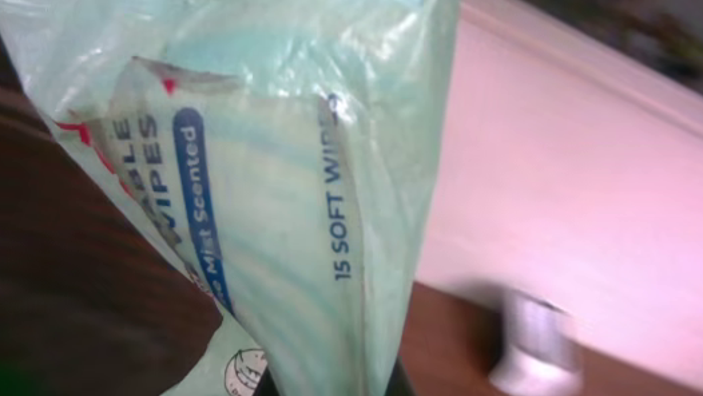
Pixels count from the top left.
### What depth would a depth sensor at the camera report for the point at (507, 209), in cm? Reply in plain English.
Estimated at 58.1cm.

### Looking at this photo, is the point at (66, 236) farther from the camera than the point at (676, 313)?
Nope.

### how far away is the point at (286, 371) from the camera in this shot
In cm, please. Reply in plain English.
The camera is 7.2cm from the point at (286, 371).

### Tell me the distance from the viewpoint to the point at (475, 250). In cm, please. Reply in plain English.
Around 63.4cm.

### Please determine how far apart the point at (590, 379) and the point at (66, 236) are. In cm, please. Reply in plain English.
roughly 75.2cm

